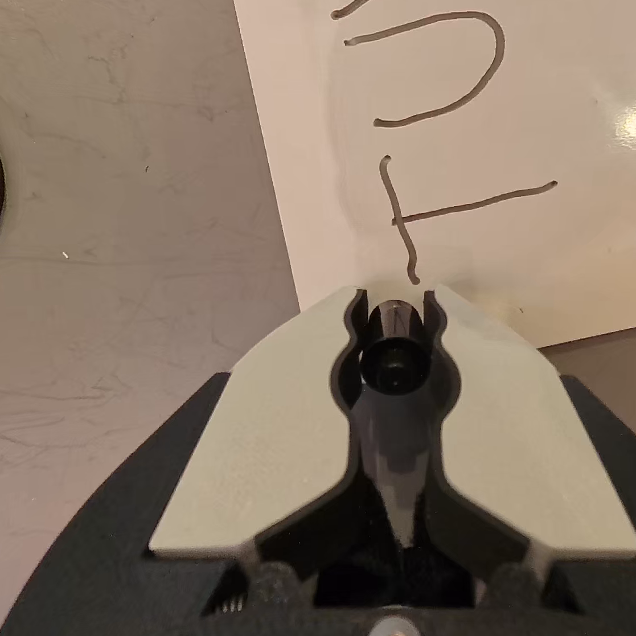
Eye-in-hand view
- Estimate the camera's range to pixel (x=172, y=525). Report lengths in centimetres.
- Approximately 6.9 centimetres
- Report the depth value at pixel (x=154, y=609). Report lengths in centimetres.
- Approximately 5.9 centimetres
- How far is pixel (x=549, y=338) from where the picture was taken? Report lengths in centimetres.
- Approximately 13.6 centimetres
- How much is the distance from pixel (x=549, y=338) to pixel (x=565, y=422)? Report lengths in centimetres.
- Approximately 7.0 centimetres
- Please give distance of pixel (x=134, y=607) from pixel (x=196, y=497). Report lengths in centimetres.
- Approximately 1.6 centimetres
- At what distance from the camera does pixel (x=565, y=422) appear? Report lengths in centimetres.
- Approximately 7.5 centimetres
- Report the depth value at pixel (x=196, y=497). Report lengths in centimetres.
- Approximately 7.3 centimetres
